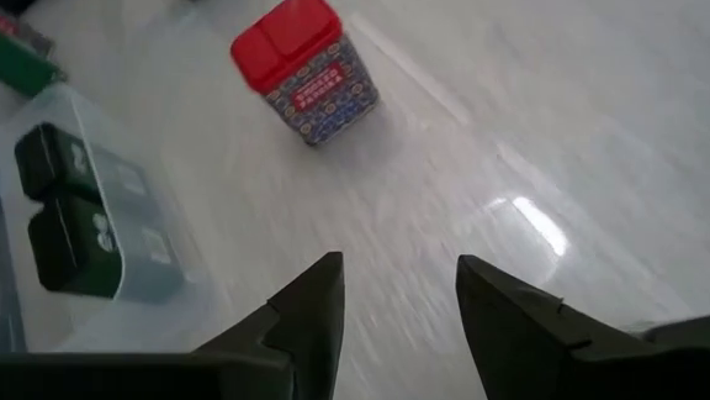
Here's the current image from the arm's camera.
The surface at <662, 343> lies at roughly 12.4 centimetres from the camera.
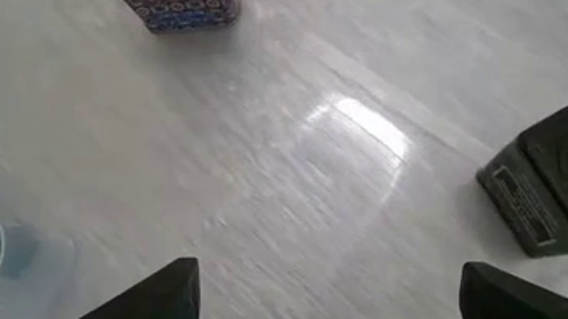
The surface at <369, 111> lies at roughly 31.9 centimetres from the camera.
